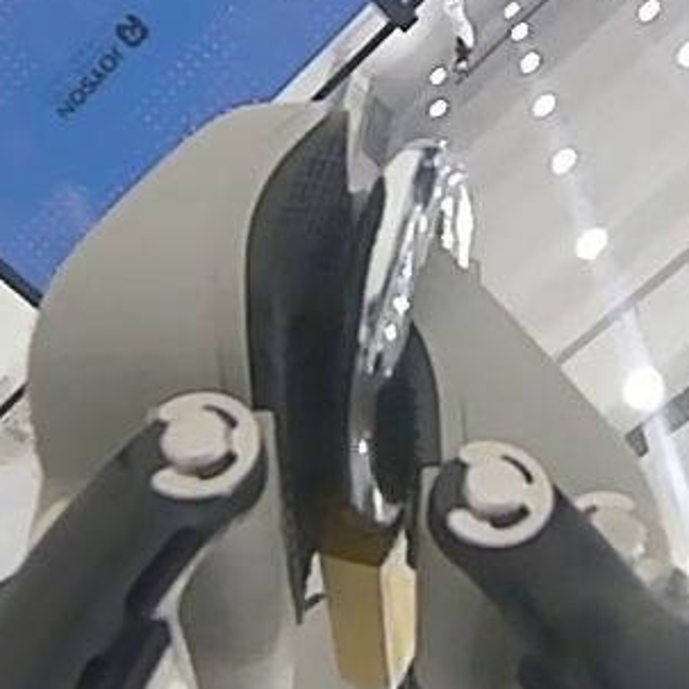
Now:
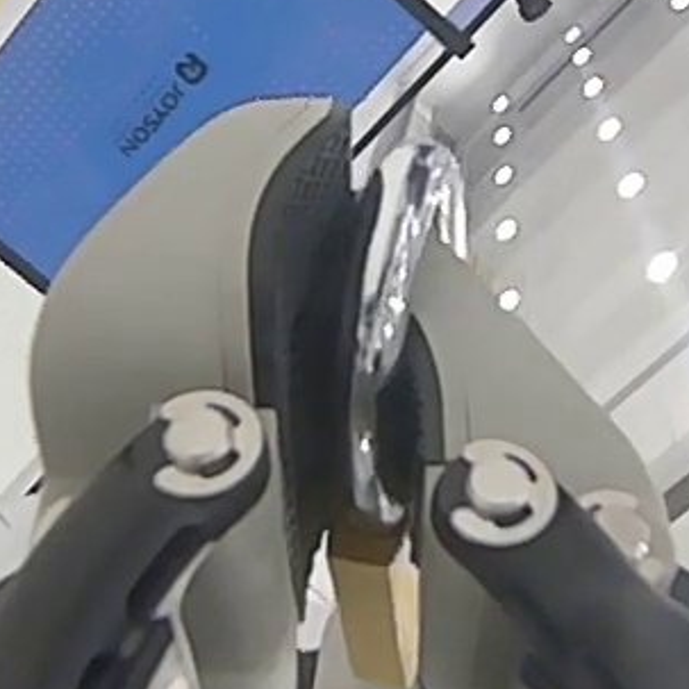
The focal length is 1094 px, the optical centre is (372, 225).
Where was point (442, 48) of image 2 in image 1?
[384, 20]
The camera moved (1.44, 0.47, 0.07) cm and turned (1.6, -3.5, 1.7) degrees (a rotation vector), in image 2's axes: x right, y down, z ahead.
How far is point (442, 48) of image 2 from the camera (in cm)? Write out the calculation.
Match in image 1: (384, 20)
Lens distortion: small
Corrected for the turn = (384, 20) rotated by (-1.6, 3.5, -1.7) degrees = (445, 50)
Parallax in x = 445 - 442 = 3 px, too small to triangulate
Estimated depth ~ 338.6 cm
